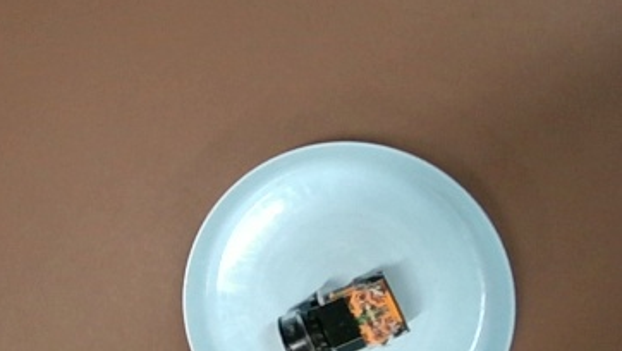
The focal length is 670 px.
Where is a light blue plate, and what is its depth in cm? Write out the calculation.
Position in the image: (334, 212)
Edge pixels: (184, 303), (514, 303)
Size in the image = 514 - 184 = 330 px
Real size ≈ 18.6 cm
Depth = focal length × real size / size in the image = 670 × 18.6 / 330 = 37.8 cm
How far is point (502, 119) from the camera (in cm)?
36.9
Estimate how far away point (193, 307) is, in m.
0.394
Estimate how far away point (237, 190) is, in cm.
38.0
